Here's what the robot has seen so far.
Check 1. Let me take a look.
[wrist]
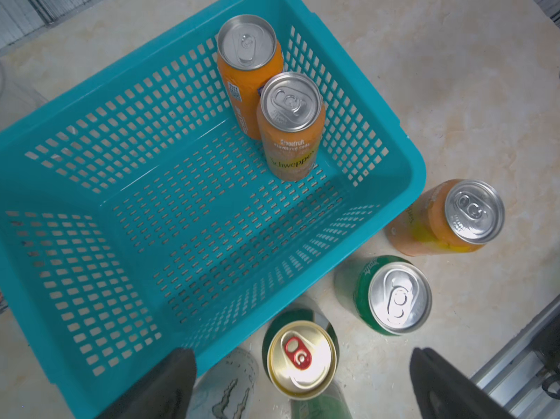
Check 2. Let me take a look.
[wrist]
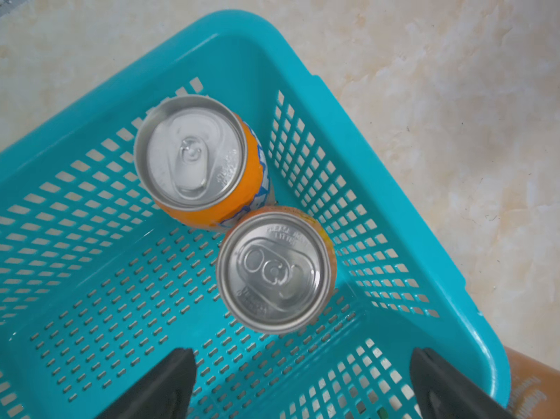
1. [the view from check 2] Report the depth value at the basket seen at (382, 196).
approximately 4.8 in
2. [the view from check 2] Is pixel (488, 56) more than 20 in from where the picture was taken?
no
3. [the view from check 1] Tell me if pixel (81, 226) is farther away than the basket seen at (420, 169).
yes
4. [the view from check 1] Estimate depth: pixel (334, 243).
approximately 8.2 in
